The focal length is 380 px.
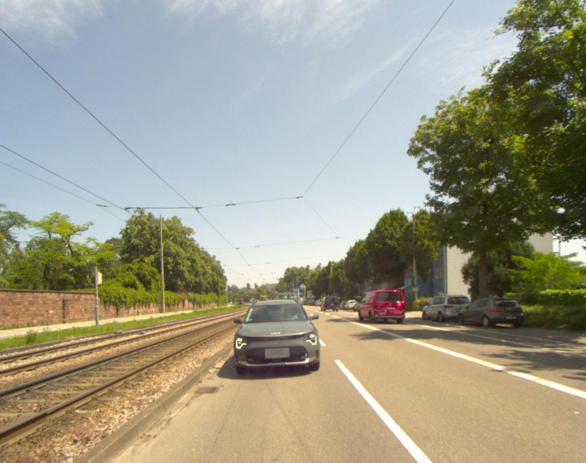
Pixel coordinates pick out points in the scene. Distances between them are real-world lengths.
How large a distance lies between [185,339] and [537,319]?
17.1m

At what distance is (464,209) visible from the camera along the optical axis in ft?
85.2

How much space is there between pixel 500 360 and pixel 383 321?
10.8m

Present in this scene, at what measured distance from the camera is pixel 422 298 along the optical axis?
41.4 meters

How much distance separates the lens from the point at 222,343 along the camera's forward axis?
567 inches

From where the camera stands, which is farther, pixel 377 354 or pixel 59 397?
pixel 377 354

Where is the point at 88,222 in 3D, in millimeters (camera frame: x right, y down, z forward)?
(-28261, -1007, 53019)

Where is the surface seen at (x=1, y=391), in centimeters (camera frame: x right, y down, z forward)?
(-572, 310, 680)

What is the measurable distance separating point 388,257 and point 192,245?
37.7 m

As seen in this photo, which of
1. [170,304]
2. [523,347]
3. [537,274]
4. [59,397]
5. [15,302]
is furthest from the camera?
[170,304]

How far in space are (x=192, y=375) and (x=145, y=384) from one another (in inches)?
40.4

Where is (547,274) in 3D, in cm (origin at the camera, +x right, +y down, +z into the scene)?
(1694, 300, 2579)

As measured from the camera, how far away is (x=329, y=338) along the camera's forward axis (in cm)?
1489

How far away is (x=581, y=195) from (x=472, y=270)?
17.3m

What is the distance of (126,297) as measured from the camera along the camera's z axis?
32.3m

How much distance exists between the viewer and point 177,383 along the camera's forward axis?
7.26 meters

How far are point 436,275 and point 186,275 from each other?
37.9 meters

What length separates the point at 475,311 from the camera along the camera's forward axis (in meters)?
19.8

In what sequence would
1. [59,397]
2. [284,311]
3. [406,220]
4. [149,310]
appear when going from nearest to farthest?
[59,397], [284,311], [149,310], [406,220]

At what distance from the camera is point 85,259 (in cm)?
4930

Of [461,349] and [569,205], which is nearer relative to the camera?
[461,349]

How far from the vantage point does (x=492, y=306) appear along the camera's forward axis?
60.2ft

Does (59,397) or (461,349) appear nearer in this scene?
(59,397)
